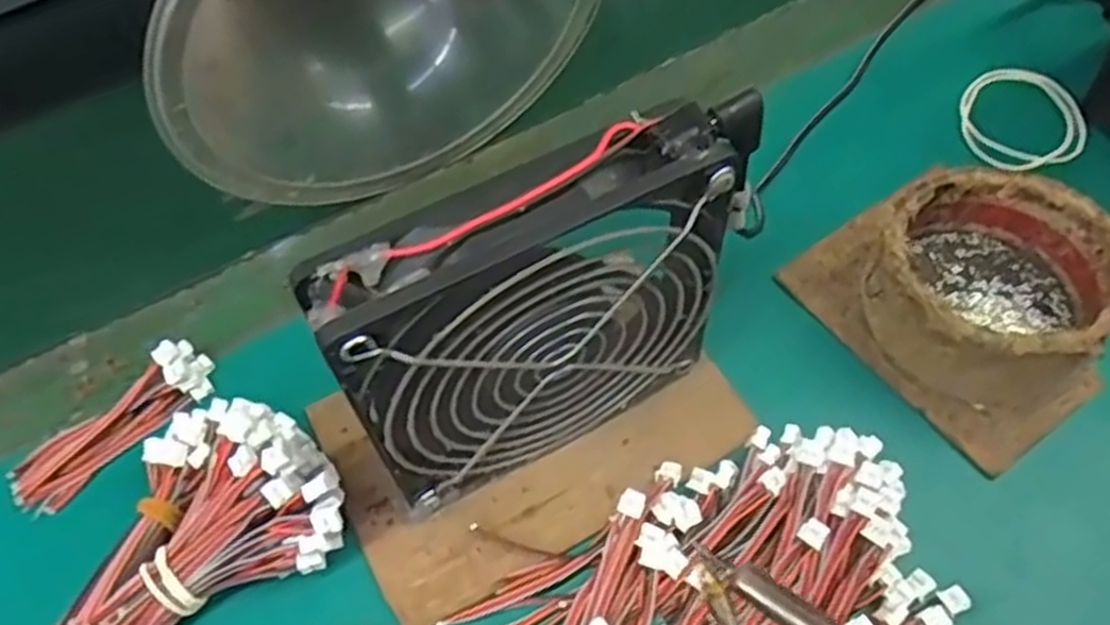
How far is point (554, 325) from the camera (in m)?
0.246
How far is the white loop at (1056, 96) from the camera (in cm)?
38.3
